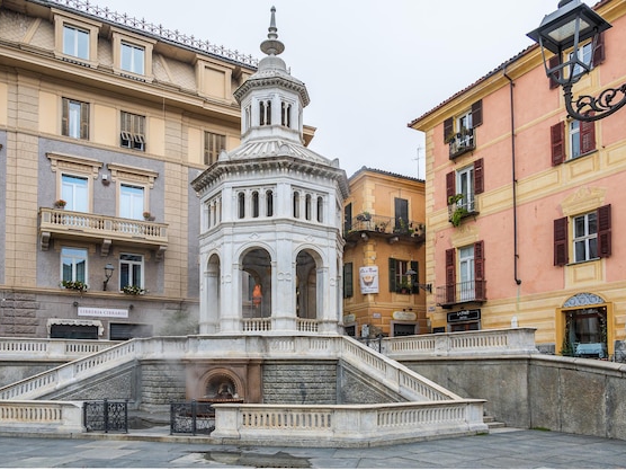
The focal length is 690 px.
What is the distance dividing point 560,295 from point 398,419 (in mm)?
12120

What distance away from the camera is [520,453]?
1471cm

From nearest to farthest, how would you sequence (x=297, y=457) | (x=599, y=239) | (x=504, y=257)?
(x=297, y=457), (x=599, y=239), (x=504, y=257)

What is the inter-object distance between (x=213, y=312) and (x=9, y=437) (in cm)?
995

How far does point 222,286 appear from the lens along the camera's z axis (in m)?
25.3

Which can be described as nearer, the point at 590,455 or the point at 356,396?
the point at 590,455

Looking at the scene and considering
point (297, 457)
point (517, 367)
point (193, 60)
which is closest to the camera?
point (297, 457)

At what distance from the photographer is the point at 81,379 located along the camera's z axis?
2361 centimetres

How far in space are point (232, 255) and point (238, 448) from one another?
35.0 ft

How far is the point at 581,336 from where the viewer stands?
985 inches

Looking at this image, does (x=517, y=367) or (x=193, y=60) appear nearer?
(x=517, y=367)

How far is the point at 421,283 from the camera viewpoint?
39.5 m

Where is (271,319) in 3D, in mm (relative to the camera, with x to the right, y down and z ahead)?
(-1465, 3013, 24521)

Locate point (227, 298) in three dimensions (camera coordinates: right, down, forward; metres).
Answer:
(-3.09, 2.29, 25.01)

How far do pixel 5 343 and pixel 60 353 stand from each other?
1.98 meters

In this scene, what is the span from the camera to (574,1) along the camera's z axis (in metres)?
9.03

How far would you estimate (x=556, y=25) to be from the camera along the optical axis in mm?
9270

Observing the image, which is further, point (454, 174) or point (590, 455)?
point (454, 174)

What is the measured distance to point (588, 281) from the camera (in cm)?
2456

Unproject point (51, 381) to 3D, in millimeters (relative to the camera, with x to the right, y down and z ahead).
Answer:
(-8742, 4889, 23055)

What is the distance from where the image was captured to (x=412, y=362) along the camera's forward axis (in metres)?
24.0

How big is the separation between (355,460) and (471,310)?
18064mm

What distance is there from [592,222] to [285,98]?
13000mm
